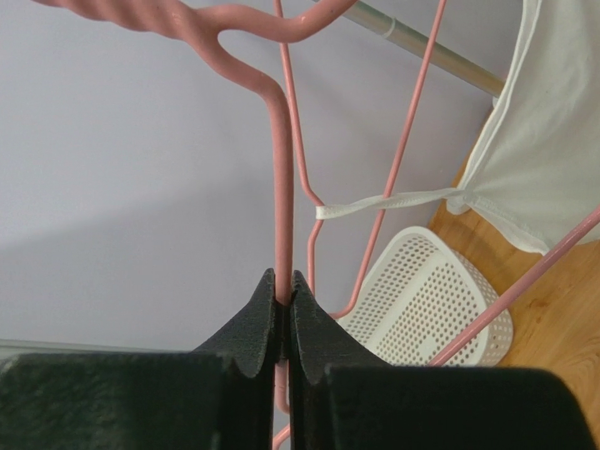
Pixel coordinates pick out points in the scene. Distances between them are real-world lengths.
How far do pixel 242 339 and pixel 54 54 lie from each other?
491 mm

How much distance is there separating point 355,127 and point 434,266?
26.6cm

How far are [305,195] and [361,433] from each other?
59.5 centimetres

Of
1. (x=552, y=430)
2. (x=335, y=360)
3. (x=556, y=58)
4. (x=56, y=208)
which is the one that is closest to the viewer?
(x=552, y=430)

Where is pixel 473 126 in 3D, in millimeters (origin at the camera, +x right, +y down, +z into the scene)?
(278, -158, 659)

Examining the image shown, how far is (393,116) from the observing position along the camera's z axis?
1.992 feet

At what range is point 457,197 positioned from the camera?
0.306 m

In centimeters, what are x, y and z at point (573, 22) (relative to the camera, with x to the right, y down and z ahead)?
(18.9, -14.1, 28.5)

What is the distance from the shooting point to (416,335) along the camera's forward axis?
681 millimetres

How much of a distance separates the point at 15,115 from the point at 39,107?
1.07 inches

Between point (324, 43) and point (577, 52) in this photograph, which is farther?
point (324, 43)

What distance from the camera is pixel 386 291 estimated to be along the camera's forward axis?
0.718m

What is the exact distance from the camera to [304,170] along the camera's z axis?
59.4 cm

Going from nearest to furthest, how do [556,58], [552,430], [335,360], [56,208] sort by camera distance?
[552,430] → [335,360] → [556,58] → [56,208]

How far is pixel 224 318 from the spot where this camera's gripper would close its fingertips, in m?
0.567

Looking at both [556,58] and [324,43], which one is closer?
[556,58]

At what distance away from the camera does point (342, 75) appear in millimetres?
555

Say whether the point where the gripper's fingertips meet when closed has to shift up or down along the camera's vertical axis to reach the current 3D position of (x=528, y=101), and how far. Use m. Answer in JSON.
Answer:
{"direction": "up", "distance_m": 0.109}

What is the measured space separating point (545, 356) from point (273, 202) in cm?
40.9

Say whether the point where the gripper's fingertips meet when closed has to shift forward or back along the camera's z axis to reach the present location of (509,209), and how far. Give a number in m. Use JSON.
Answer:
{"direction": "forward", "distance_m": 0.154}

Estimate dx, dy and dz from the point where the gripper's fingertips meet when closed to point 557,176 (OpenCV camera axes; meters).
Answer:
(0.207, -0.058, 0.172)

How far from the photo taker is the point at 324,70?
54.5cm

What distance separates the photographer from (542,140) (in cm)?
31.2

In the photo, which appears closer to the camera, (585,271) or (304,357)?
(304,357)

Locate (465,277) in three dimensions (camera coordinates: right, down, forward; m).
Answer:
(0.210, 0.066, 0.520)

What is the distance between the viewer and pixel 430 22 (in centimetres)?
55.9

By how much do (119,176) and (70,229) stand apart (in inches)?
3.86
